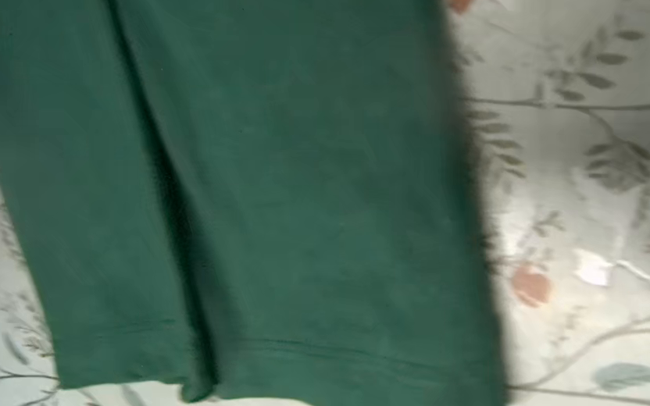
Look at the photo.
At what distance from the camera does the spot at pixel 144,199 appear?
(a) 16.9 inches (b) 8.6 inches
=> (b) 8.6 inches
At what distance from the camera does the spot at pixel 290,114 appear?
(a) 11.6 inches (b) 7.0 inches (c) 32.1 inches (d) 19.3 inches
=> (b) 7.0 inches
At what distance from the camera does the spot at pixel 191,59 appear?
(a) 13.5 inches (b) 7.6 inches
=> (b) 7.6 inches
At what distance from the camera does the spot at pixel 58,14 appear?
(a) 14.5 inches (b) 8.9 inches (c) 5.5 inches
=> (b) 8.9 inches
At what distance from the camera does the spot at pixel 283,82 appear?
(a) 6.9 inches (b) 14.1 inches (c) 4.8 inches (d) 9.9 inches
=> (a) 6.9 inches
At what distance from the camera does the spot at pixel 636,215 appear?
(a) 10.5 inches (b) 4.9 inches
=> (b) 4.9 inches
